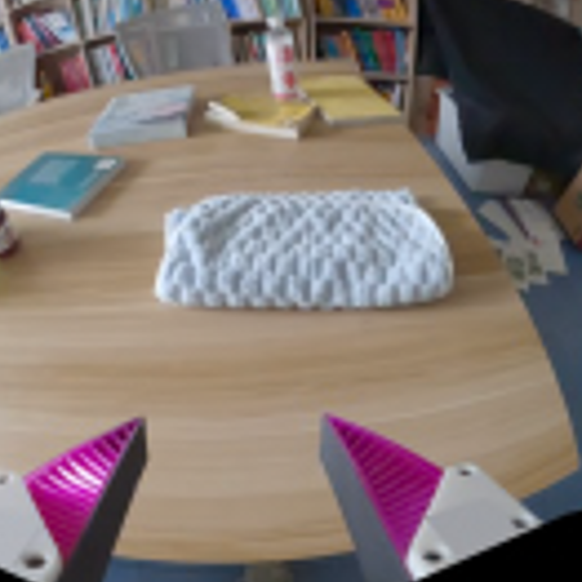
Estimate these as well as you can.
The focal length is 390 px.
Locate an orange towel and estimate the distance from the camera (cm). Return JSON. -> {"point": null, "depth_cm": null}
Tell me the distance from the viewpoint to the pale blue-white towel @ (308, 246). [cm] Return JSON. -> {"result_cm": 46}
What is the depth value of pixel (428, 197) (cm)? Return JSON. -> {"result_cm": 60}
Find the black cloth and give the pixel. Return JSON. -> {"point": [517, 73]}
